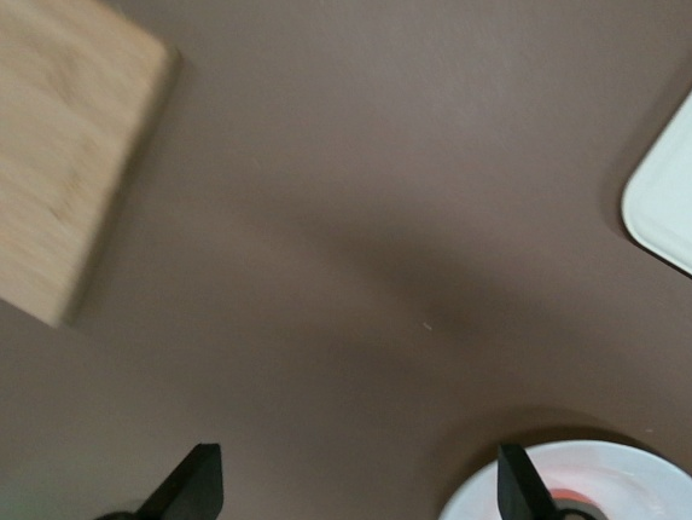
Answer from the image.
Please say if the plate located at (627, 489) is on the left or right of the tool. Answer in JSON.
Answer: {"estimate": "right"}
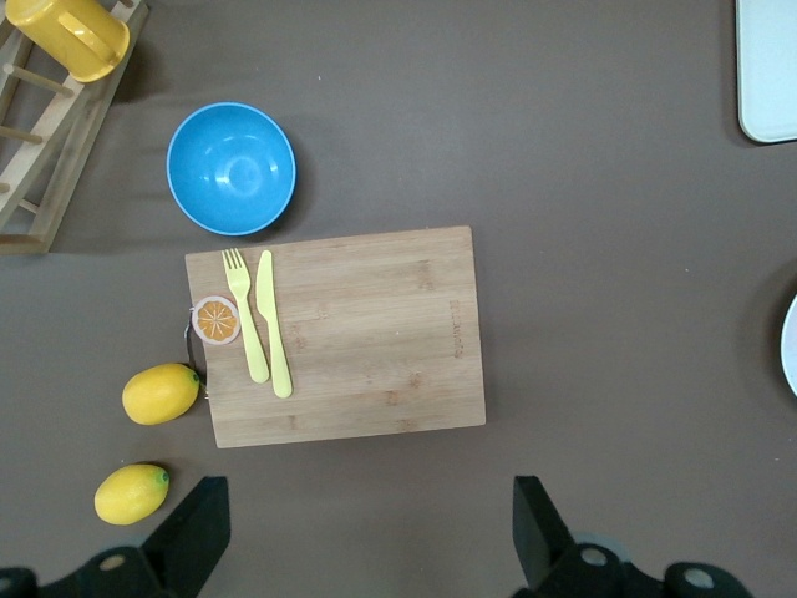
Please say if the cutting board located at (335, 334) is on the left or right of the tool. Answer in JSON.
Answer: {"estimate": "left"}
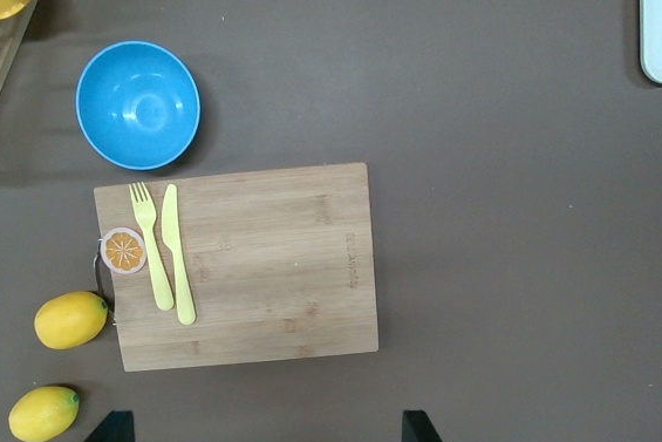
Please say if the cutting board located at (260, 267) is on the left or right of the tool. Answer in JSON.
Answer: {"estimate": "left"}
